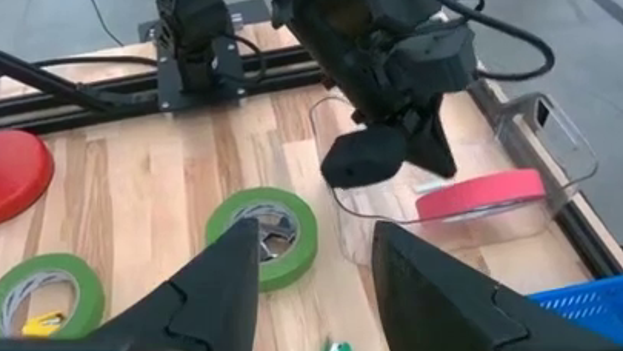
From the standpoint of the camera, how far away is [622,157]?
1756mm

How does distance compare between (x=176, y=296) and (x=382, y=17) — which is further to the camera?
(x=382, y=17)

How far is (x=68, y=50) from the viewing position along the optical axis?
7.447 ft

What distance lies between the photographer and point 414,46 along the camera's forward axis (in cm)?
39.3

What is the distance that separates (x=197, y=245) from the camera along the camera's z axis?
1.847 ft

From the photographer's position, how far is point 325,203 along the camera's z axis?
59.6 cm

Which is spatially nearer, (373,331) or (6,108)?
(373,331)

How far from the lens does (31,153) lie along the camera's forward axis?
623 mm

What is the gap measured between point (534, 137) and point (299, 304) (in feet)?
1.136

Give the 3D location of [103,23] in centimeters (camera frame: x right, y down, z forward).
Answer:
(-103.6, -75.5, 238.1)

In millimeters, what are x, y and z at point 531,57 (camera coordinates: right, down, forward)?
(906, -490, 2131)

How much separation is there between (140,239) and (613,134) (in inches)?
70.22

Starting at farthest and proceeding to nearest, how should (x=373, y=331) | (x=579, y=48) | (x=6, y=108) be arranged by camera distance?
(x=579, y=48), (x=6, y=108), (x=373, y=331)

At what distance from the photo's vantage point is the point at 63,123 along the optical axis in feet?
2.242

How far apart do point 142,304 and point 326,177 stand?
0.341 m

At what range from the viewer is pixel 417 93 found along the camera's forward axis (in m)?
0.401

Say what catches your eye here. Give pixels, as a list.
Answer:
- clear plastic bin (546, 168)

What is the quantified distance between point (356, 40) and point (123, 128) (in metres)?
0.430
